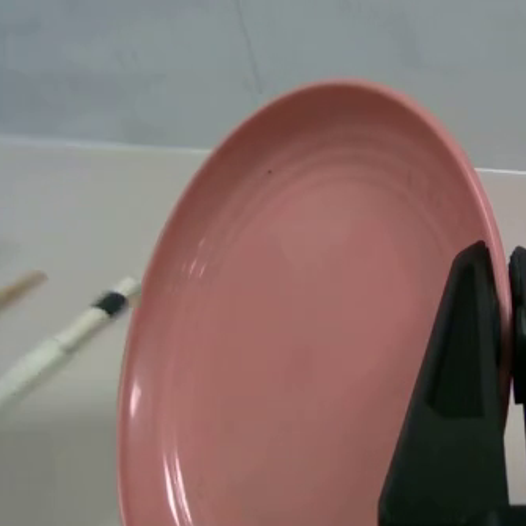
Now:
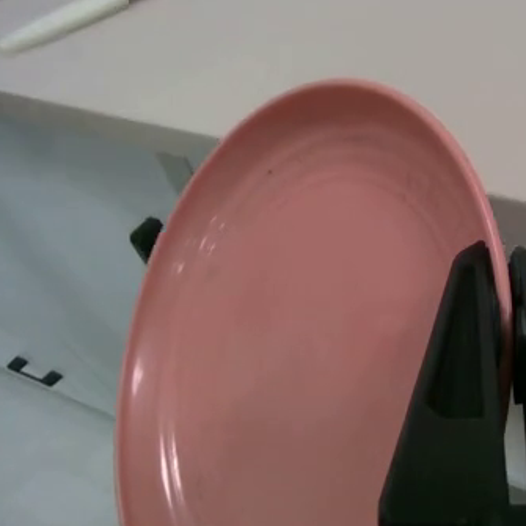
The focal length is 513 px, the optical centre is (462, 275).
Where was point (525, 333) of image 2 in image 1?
on the gripper
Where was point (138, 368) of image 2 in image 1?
moved
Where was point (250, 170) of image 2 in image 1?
moved
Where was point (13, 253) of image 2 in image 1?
out of view
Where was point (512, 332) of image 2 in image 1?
on the gripper
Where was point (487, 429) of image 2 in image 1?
on the gripper
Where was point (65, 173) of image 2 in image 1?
out of view
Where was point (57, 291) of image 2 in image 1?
out of view
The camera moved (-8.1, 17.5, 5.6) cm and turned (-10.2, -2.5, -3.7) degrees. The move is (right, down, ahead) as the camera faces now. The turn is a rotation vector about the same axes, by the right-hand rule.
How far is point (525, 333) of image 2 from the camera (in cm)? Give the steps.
Match in image 1: it moves with the camera, so can't triangulate
Depth ≈ 9.7 cm
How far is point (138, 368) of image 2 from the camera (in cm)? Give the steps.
Match in image 1: it moved, so can't triangulate
Depth ≈ 18.2 cm
